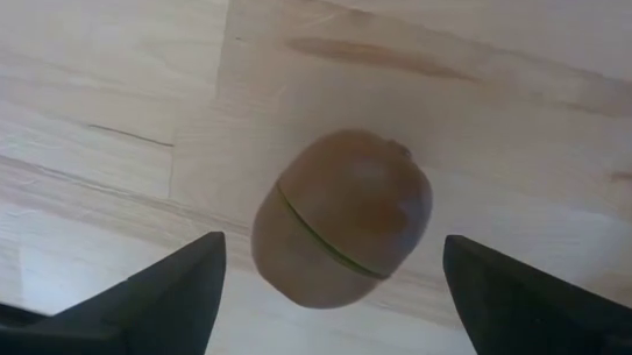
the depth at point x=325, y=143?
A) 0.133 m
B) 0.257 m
A
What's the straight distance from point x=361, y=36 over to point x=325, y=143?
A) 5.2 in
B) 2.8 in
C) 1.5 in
C
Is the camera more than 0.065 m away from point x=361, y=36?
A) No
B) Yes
B
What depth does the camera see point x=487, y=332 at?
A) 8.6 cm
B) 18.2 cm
A
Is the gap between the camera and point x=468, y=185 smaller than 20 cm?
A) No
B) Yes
B
